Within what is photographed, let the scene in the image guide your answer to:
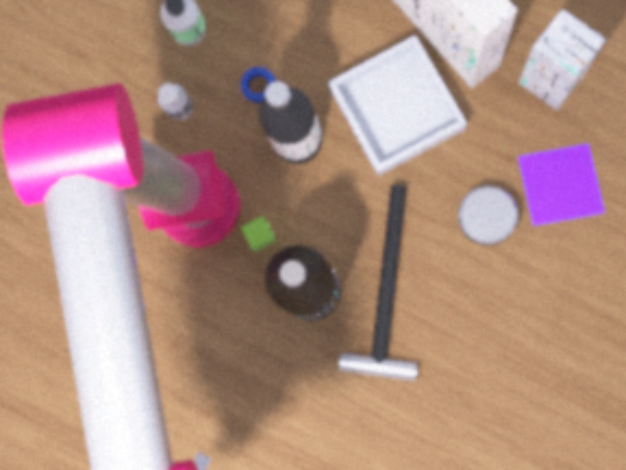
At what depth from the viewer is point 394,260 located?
5.617ft

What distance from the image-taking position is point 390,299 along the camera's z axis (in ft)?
5.597

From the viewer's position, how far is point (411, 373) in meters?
1.688

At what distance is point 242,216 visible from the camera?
5.779 feet

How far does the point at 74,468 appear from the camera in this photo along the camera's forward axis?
173.6 centimetres
